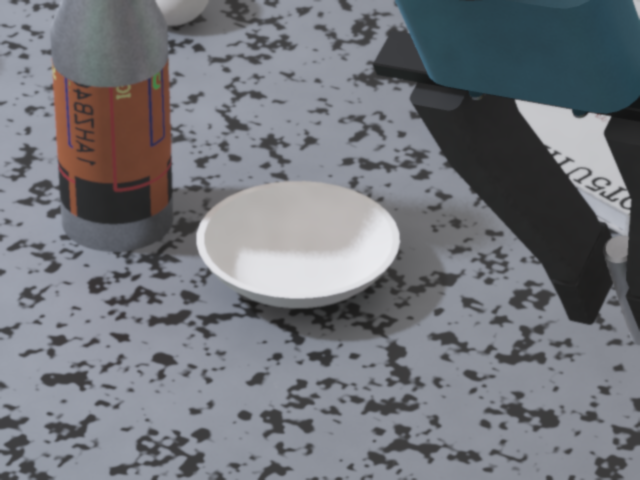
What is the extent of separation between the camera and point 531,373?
1.12 m

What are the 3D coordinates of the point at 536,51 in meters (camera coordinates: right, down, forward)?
(0.061, -0.053, 0.754)

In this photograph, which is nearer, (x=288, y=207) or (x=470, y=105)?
(x=470, y=105)

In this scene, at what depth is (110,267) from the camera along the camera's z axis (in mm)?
1180

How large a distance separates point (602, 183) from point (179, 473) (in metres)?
0.26

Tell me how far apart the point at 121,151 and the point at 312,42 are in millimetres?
205

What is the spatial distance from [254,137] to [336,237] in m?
0.10

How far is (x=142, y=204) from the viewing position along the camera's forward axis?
1.18 metres

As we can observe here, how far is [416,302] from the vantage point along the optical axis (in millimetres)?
1161

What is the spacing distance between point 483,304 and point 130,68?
183mm

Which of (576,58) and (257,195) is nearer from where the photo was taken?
(576,58)

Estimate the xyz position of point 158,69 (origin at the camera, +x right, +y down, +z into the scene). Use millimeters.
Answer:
(-69, -73, 1150)

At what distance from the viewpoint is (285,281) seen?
1166mm

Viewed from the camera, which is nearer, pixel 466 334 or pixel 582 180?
pixel 466 334

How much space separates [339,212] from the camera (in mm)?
1195

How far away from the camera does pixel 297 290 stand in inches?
45.69

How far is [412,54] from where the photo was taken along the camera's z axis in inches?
31.88
